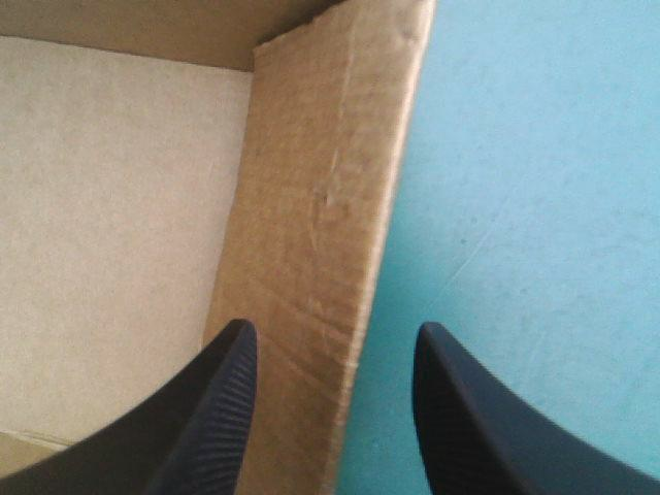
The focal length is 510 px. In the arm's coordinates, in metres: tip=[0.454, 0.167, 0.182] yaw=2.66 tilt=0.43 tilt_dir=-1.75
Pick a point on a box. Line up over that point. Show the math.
Box: at (191, 188)
Spot straight below the gripper: (334, 357)
Error right in the image ≈ -0.075 m
Error up in the image ≈ 0.051 m
Image right, in the arm's axes = (cos(yaw), sin(yaw)) = (cos(2.66), sin(2.66)) = (-0.886, 0.463)
Image up, in the arm's axes = (-sin(yaw), cos(yaw)) = (-0.463, -0.886)
Move = error right · image right + error up · image up = -0.075 · (-0.886, 0.463) + 0.051 · (-0.463, -0.886) = (0.043, -0.080) m
Target = tip + move = (0.454, 0.167) + (0.043, -0.080) = (0.497, 0.087) m
Distance to move = √(0.043² + (-0.080)²) = 0.091 m
Lined up before the move (within 0.02 m)? 0.091 ≥ 0.02, so no
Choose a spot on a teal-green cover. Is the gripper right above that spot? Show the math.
Teal-green cover: at (523, 242)
Spot straight below the gripper: (334, 357)
Error right in the image ≈ 0.067 m
Error up in the image ≈ 0.030 m
Image right, in the arm's axes = (cos(yaw), sin(yaw)) = (cos(2.66), sin(2.66)) = (-0.886, 0.463)
Image up, in the arm's axes = (-sin(yaw), cos(yaw)) = (-0.463, -0.886)
Move = error right · image right + error up · image up = 0.067 · (-0.886, 0.463) + 0.030 · (-0.463, -0.886) = (-0.073, 0.004) m
Target = tip + move = (0.454, 0.167) + (-0.073, 0.004) = (0.381, 0.171) m
Distance to move = √((-0.073)² + 0.004²) = 0.073 m
Lined up (within 0.02 m)? 0.073 ≥ 0.02, so no
